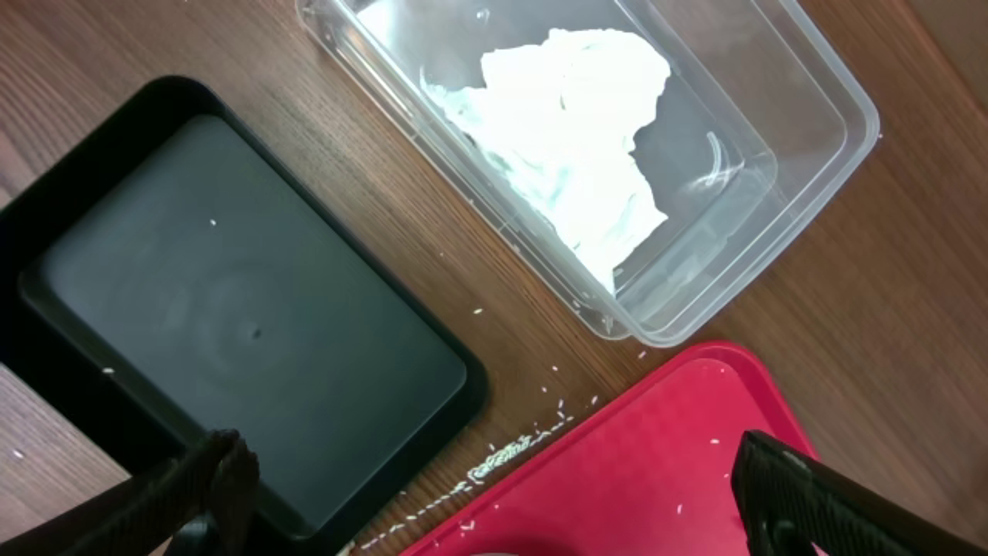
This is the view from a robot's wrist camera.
Which way should the flat red serving tray near (664,464) slide to reach the nearer side edge of the photo, left or right? Answer in JSON.
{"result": "right"}
To look directly at the flat red serving tray near (664,464), should a person sharing the camera's viewpoint turn right or left? Answer in JSON.
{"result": "right"}
Splitting the image down the middle, would the left piece hold more or less of the black tray near (232,325) than the right piece? Answer in JSON.
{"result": "more"}
